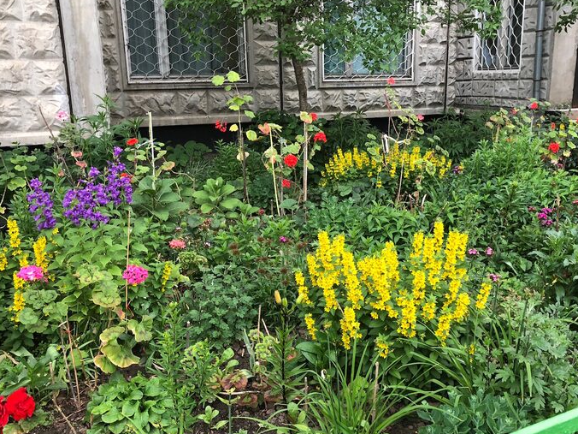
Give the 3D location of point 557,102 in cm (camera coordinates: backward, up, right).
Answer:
(-700, 150, 353)

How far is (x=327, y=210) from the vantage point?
3.80 meters

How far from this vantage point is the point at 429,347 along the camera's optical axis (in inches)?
89.4

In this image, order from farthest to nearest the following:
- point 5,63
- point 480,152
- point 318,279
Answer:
point 5,63 → point 480,152 → point 318,279

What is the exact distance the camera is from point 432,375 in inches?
89.9

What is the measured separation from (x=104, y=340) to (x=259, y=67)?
210 inches

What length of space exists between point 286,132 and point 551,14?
12.7 ft

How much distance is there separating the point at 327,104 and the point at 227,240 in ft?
15.4

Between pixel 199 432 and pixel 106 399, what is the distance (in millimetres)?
412

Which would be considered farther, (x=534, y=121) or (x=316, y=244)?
(x=534, y=121)

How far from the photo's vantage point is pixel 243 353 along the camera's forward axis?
2.69m

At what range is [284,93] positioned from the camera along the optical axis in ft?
23.9

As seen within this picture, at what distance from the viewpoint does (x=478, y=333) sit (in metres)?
2.31

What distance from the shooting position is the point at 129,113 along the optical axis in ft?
21.9

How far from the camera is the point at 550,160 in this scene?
5.03 metres

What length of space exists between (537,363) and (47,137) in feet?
17.1

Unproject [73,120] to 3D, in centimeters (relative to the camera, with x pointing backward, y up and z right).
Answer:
(-498, 87, -193)

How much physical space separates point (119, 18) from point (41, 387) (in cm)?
522

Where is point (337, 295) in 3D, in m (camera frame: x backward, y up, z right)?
(-2.34, -0.34, 0.21)

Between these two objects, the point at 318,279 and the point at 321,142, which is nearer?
the point at 318,279

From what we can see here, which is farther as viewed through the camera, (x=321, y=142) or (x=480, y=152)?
(x=321, y=142)

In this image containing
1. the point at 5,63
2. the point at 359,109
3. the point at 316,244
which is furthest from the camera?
the point at 359,109

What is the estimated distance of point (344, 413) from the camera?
2080 mm
